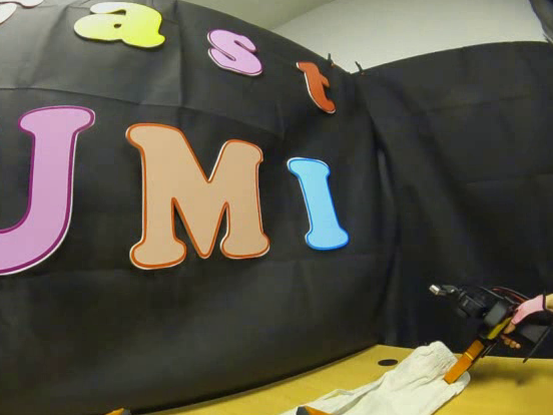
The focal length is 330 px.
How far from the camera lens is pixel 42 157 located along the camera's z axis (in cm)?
37.7

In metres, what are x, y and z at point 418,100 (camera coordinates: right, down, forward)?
(0.478, -0.417, 0.940)

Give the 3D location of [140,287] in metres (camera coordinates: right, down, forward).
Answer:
(-0.208, 0.136, 0.446)

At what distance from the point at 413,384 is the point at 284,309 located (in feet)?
1.070

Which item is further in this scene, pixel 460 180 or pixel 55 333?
pixel 460 180

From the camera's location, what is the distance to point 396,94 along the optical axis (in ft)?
3.324

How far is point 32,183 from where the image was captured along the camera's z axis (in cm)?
36.0

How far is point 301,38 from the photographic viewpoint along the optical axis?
1.274m

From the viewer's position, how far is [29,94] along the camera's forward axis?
393 mm

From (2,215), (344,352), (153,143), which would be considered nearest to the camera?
(2,215)

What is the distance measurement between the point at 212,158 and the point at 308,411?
54.2cm

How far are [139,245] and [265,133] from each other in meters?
0.417

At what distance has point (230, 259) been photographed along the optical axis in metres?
0.568

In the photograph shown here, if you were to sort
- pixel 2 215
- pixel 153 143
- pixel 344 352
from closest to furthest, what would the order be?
pixel 2 215 < pixel 153 143 < pixel 344 352

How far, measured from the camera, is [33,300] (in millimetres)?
332

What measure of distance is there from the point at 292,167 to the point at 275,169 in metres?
0.053

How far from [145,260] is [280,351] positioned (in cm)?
35.1

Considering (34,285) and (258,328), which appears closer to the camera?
(34,285)

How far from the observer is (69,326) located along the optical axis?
1.184ft

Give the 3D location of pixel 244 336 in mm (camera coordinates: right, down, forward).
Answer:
(-53, 268, 545)

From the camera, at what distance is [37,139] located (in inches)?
14.93

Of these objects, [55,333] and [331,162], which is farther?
[331,162]

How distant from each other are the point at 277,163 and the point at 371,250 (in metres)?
0.372
